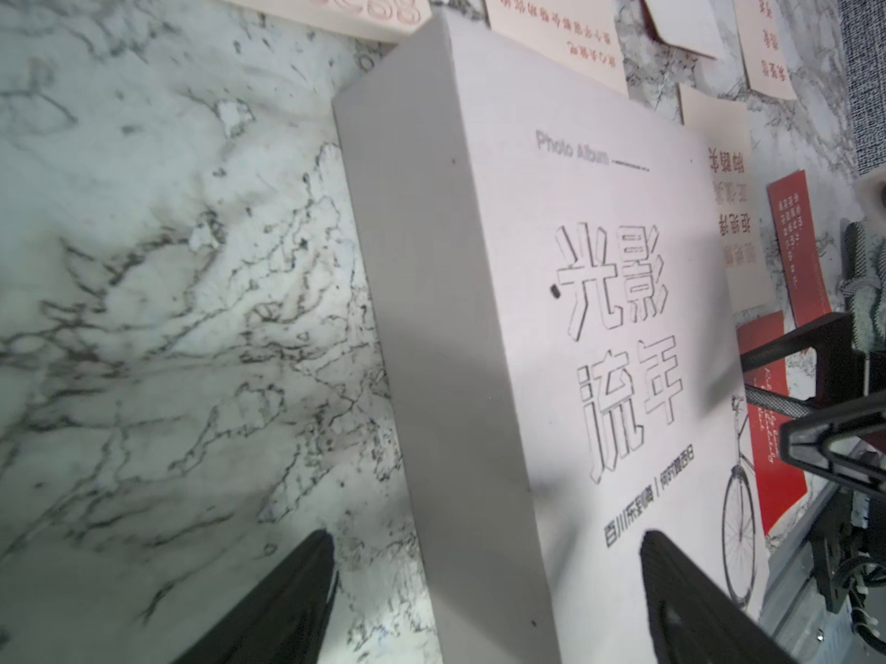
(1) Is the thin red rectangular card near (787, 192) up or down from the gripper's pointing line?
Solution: up
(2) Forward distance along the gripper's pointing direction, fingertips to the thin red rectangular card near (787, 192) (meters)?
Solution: 0.283 meters
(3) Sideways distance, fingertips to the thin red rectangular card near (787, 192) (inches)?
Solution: right 10.6 inches
